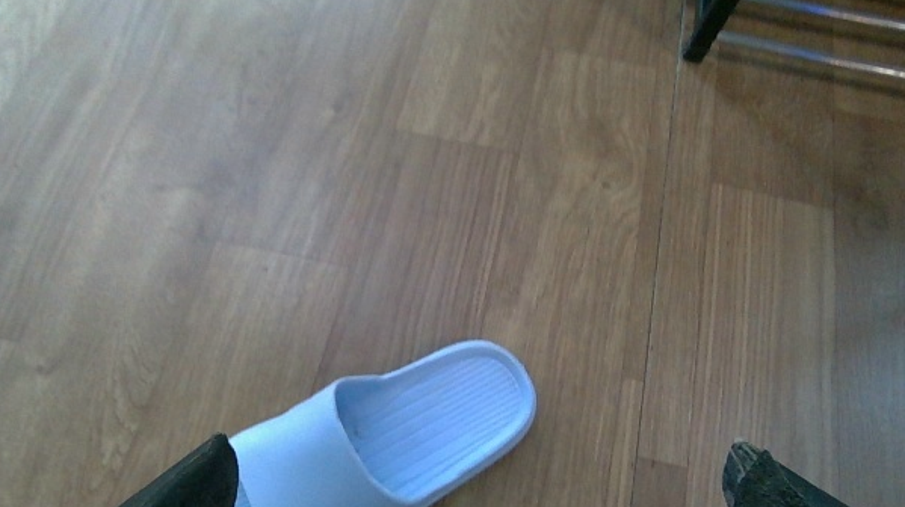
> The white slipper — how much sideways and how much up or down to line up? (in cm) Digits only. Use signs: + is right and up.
-5.6, -18.0
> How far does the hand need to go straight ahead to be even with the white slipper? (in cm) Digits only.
18.5
